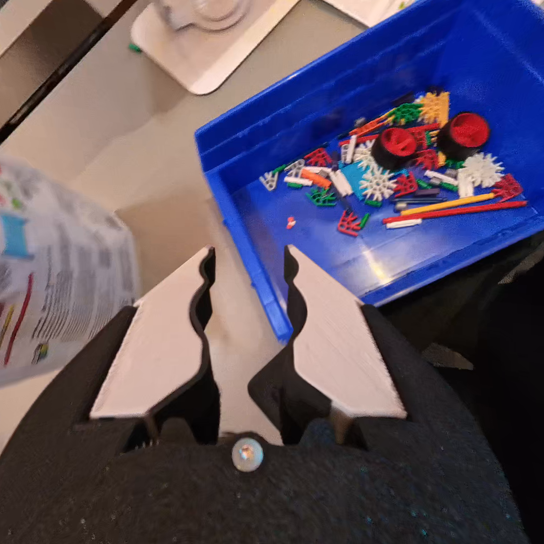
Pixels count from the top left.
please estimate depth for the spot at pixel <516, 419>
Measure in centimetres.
27.3 centimetres
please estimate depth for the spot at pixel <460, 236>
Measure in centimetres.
30.0 centimetres
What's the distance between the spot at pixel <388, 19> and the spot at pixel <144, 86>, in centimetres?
30.9 centimetres
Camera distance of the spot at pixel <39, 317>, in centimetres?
20.3 centimetres
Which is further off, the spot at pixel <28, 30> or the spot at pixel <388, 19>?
the spot at pixel <28, 30>
